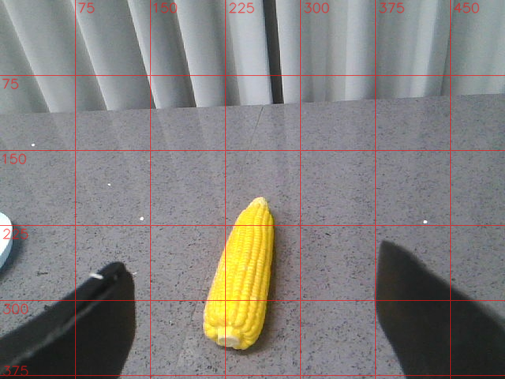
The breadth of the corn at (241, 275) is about 0.049 metres.
